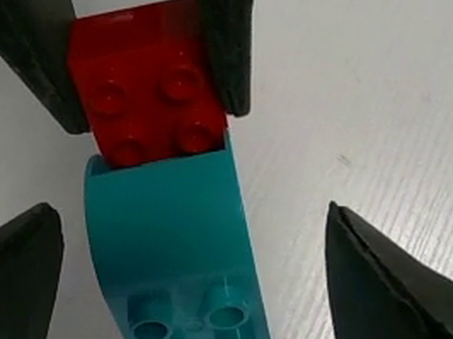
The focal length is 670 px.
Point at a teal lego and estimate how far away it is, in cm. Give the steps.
Position in the image: (172, 256)
Edge pixels: (98, 276), (249, 245)
Apparent size = √((249 - 98)² + (276 - 245)²) = 154 px
Real size ≈ 3.1 cm
Distance = focal length · real size / apparent size = 670 · 3.1 / 154 = 13.5 cm
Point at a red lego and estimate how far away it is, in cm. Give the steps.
Position in the image: (138, 65)
Edge pixels: (80, 97), (208, 72)
Apparent size = √((208 - 80)² + (97 - 72)²) = 130 px
Real size ≈ 2.9 cm
Distance = focal length · real size / apparent size = 670 · 2.9 / 130 = 14.9 cm
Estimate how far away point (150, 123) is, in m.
0.154
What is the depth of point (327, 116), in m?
0.309
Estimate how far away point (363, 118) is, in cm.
30.8
